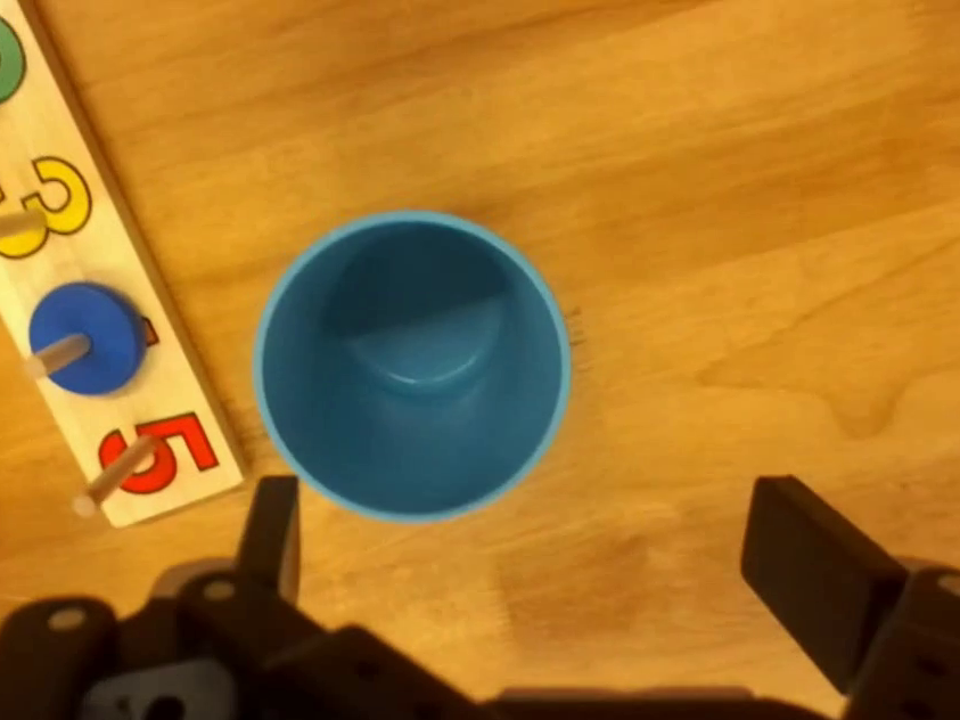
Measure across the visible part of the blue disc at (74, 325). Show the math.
Real size ≈ 3.7 cm
Edge pixels: (45, 296), (129, 380)
Size in the image = √((129 − 45)² + (380 − 296)²) = 119 px
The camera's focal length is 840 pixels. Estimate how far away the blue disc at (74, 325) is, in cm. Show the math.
Depth = focal length × real size ÷ size in the image = 840 × 3.7 ÷ 119 = 26.1 cm
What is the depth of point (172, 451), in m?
0.293
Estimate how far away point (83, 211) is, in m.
0.271
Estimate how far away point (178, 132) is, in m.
0.270
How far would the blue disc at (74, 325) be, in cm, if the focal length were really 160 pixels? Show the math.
Depth = focal length × real size ÷ size in the image = 160 × 3.7 ÷ 119 = 5.0 cm
